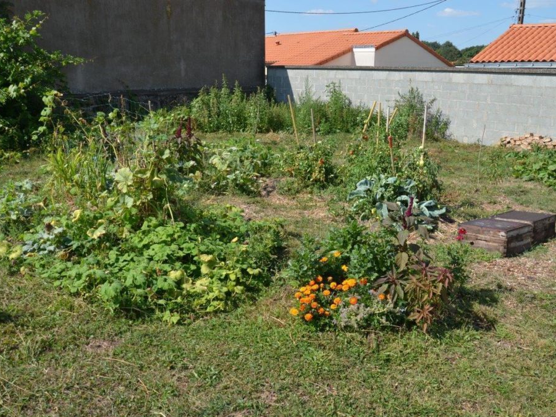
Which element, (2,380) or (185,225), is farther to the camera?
(185,225)

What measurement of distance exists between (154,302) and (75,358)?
793mm

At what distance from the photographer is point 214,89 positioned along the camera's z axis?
13.9 m

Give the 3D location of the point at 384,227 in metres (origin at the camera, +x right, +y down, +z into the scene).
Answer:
(0.82, 0.14, 4.37)

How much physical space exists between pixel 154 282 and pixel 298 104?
1190cm

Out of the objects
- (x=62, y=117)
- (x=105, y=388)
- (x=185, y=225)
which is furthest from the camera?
(x=62, y=117)

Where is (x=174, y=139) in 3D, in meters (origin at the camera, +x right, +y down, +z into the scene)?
(-1.01, -0.68, 5.56)

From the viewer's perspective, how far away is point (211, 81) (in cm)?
1553

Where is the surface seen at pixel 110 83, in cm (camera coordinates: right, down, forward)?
(-390, -293, 1330)

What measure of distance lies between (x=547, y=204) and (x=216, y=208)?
4.48 meters

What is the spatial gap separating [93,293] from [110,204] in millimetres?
1036

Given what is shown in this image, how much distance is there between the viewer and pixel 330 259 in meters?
4.51

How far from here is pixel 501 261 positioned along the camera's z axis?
5556 millimetres

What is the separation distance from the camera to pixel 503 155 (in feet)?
35.2

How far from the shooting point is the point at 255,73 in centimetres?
1672

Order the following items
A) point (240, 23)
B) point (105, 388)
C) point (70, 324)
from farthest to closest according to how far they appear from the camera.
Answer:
point (240, 23) > point (70, 324) > point (105, 388)

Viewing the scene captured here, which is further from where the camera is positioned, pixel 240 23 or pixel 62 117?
pixel 240 23

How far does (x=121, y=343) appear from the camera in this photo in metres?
3.91

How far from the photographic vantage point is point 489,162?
10102mm

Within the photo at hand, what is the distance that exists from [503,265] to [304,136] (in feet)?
21.4

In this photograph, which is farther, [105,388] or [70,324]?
[70,324]

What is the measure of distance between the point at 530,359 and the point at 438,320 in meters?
0.68

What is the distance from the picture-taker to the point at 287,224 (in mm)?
6317
